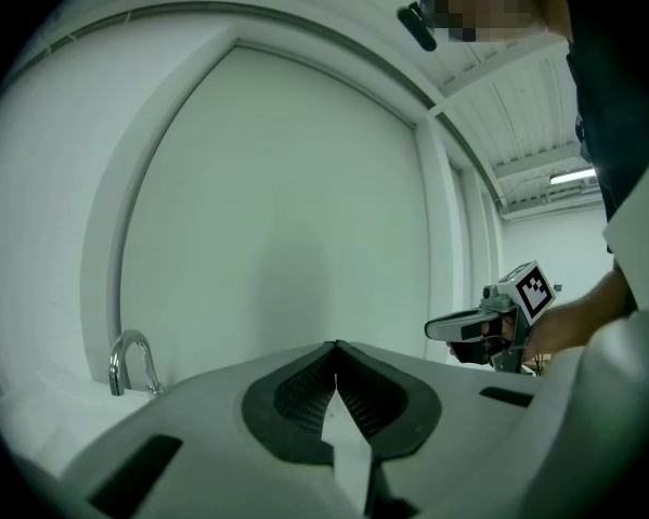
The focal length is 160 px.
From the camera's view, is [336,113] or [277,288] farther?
[336,113]

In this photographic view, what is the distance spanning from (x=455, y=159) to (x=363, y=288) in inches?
79.73

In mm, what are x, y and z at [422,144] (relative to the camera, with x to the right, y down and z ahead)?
(810, -964, 1079)

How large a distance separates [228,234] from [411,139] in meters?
1.531

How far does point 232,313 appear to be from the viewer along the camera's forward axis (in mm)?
468

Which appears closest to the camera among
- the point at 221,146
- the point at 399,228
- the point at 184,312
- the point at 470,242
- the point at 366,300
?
the point at 184,312

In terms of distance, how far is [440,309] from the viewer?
0.907 metres

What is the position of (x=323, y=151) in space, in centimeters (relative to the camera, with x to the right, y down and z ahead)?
(-0.6, -50.4, 67.9)

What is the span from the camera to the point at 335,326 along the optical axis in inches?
24.77

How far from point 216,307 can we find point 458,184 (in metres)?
2.433

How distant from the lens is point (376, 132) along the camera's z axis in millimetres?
884

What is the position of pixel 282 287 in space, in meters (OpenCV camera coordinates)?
(-0.146, 0.097, 0.550)

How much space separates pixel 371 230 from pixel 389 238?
13.5cm

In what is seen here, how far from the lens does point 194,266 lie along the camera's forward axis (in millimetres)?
430

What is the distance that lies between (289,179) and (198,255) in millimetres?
425

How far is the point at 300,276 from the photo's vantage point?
58.4cm

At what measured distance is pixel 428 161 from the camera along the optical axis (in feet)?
3.408

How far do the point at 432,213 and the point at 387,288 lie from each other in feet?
2.275

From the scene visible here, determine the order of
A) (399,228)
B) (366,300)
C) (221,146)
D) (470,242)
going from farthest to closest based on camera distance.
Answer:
(470,242) → (399,228) → (366,300) → (221,146)

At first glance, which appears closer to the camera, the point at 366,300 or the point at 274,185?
the point at 274,185

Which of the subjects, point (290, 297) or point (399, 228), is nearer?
point (290, 297)

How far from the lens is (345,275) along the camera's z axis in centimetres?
67.0

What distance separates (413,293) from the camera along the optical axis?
2.909ft
